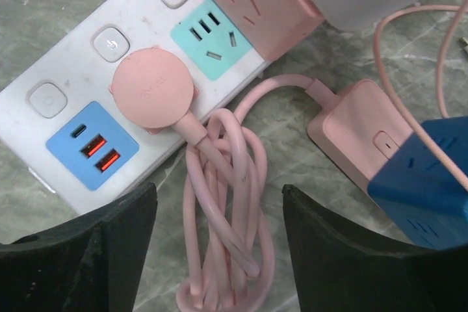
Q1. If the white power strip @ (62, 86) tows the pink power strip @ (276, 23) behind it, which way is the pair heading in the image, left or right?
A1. left

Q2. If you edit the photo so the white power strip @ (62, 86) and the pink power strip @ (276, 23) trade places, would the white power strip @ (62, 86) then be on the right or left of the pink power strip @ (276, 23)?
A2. right

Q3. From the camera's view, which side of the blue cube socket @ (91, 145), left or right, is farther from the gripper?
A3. left

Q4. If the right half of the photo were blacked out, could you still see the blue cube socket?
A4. yes

